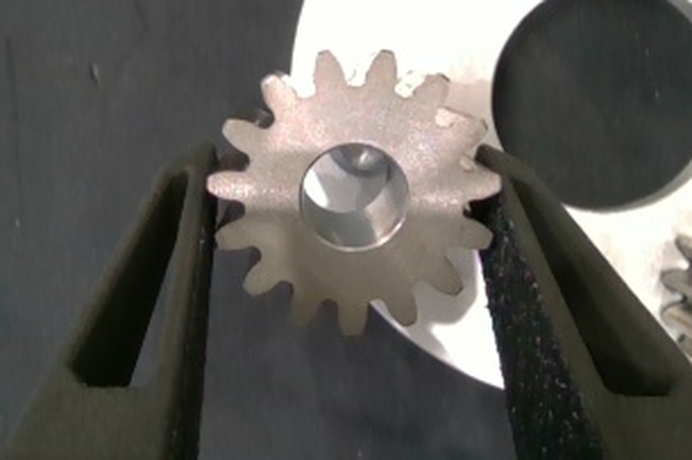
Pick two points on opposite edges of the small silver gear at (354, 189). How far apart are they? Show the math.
Actual span ≈ 3.7 cm
Edges: (321, 304), (393, 56)
Span in the image = √((393 − 321)² + (304 − 56)²) = 258 px
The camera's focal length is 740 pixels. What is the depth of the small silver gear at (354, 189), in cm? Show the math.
Depth = focal length × actual span ÷ span in the image = 740 × 3.7 ÷ 258 = 10.6 cm
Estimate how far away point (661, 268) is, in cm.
16.5
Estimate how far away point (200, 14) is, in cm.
17.2
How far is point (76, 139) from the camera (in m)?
0.177
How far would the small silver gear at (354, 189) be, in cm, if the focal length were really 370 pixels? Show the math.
Depth = focal length × actual span ÷ span in the image = 370 × 3.7 ÷ 258 = 5.3 cm
